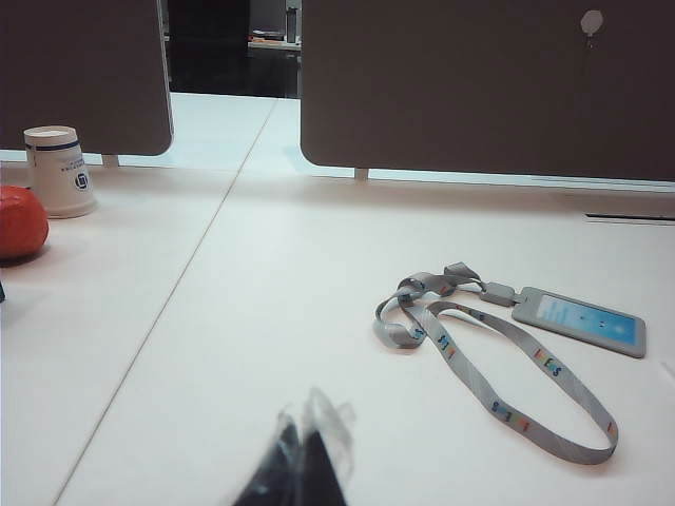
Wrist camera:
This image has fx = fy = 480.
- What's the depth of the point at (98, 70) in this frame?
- Looks like 0.677 meters.
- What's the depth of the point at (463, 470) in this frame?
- Looks like 0.287 meters.
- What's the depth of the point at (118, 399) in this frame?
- Looks like 0.323 meters.
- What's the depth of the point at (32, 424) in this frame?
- Looks like 0.300 meters.
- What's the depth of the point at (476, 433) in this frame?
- Looks like 0.314 meters.
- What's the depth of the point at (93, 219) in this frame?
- Looks like 0.578 meters.
